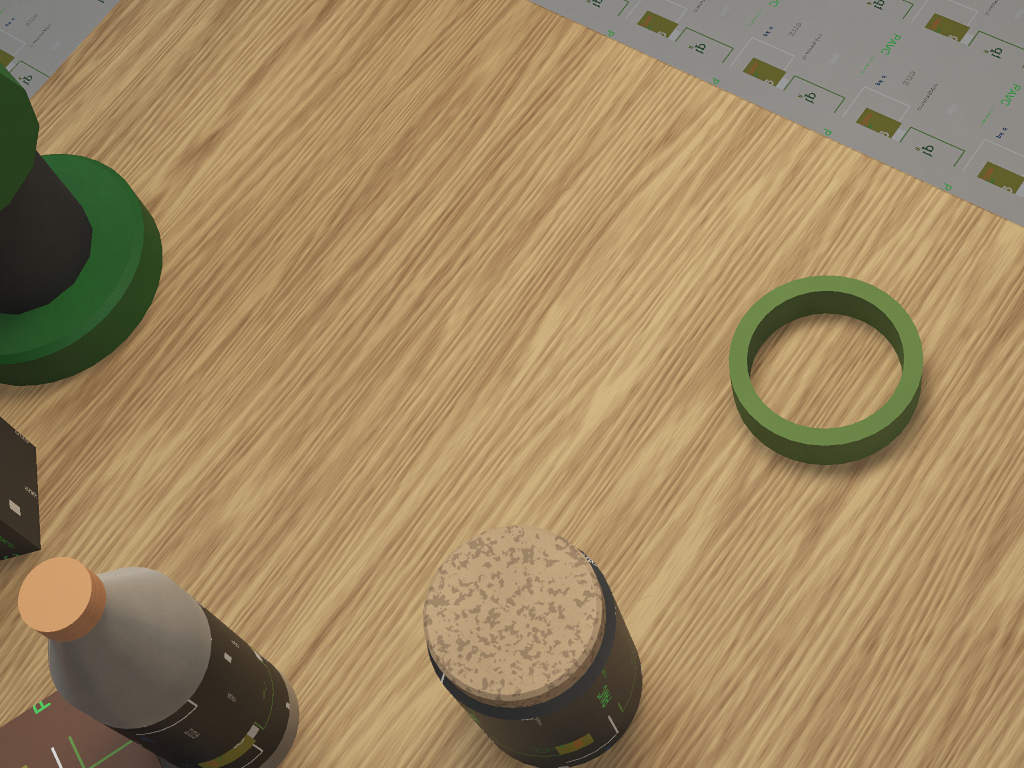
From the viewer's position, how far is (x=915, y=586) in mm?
733

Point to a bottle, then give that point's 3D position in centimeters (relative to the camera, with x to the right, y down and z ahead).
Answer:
(159, 666), at (-14.2, 11.4, 62.9)

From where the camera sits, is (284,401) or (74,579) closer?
(74,579)

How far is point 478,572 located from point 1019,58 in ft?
4.423

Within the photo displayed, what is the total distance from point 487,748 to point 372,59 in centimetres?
42.5

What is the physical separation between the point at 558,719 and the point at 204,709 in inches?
5.98

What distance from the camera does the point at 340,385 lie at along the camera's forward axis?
843 millimetres

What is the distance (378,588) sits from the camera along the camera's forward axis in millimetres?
786

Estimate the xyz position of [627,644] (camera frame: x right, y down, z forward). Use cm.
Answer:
(5.1, 11.5, 68.5)

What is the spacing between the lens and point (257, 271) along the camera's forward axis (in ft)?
2.908

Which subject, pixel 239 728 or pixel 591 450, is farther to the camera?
pixel 591 450

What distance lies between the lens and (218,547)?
81.4cm

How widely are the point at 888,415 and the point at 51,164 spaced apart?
496 mm

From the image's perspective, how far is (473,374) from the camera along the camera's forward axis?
829 millimetres

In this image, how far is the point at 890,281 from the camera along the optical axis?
0.805 m

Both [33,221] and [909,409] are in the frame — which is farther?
[33,221]

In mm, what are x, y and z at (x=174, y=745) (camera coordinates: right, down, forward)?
(-147, 158, 679)

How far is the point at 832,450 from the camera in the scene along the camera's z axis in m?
0.752
